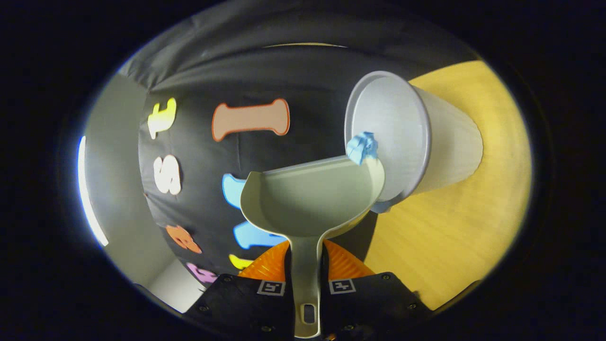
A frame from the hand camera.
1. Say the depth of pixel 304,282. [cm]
Close to 9.4 cm.
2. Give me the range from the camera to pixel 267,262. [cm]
10.0 cm from the camera.
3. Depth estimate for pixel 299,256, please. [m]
The camera is 0.110 m from pixel 299,256.
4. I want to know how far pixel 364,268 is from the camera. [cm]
I'd estimate 8.5 cm.
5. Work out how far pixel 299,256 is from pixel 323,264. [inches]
Around 0.8 in.
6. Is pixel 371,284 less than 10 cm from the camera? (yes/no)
Yes.
